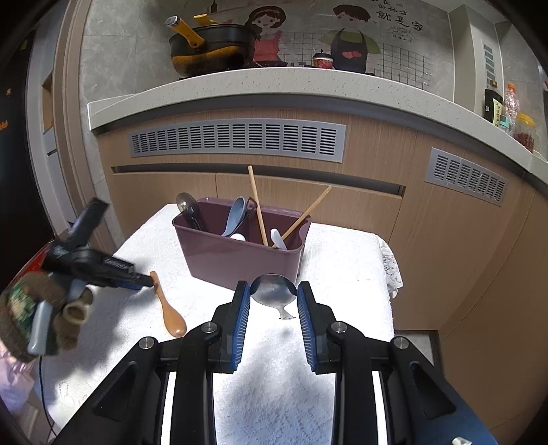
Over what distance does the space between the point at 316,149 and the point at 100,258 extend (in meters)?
0.410

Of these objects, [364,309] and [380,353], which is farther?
[364,309]

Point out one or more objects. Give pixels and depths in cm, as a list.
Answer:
- wooden spoon (168, 308): 26.8 cm
- purple utensil bin (240, 255): 26.2 cm
- metal spoon (273, 291): 12.9 cm

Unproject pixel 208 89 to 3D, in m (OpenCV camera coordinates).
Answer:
(-0.133, -0.295, 0.347)

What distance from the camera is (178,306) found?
0.923 feet

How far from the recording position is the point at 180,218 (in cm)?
29.6

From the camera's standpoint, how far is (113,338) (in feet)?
0.706

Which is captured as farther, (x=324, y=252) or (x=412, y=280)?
(x=412, y=280)

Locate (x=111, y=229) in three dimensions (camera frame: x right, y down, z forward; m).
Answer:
(-0.643, -0.010, 0.664)

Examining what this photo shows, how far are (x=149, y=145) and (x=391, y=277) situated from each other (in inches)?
28.20

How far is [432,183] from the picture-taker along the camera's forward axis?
0.354 meters

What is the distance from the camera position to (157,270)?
0.339 metres

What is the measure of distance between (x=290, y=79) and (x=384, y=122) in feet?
0.644

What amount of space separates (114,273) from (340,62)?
1030 millimetres

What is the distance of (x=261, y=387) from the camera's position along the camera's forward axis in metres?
0.192

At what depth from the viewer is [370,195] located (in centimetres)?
41.4

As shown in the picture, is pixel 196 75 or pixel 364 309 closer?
pixel 364 309

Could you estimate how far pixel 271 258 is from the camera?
9.80 inches
